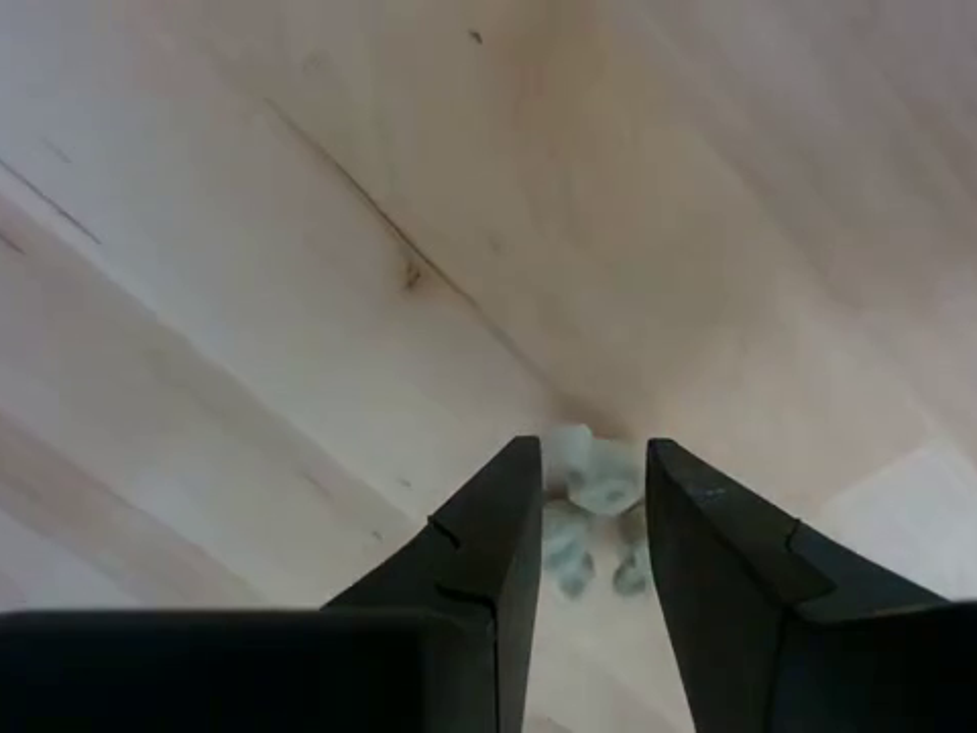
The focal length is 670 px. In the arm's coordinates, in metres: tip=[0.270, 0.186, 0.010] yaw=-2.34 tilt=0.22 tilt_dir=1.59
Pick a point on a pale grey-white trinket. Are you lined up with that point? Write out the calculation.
Pale grey-white trinket: pixel (595, 485)
Where the gripper would land: (612, 434)
Gap right in the image ≈ -0.003 m
Gap up in the image ≈ -0.010 m
Image right, in the arm's axes = (cos(yaw), sin(yaw)) = (cos(-2.34), sin(-2.34)) = (-0.696, -0.718)
Image up, in the arm's axes = (-sin(yaw), cos(yaw)) = (0.718, -0.696)
Move = gap right * image right + gap up * image up = -0.003 * (-0.696, -0.718) + (-0.010) * (0.718, -0.696) = (-0.005, 0.009) m
Goal = tip + move = (0.270, 0.186) + (-0.005, 0.009) = (0.265, 0.195) m
Distance to move = sqrt((-0.005)^2 + 0.009^2) = 0.010 m
Lined up (within 0.02 m)? 0.010 < 0.02, so yes
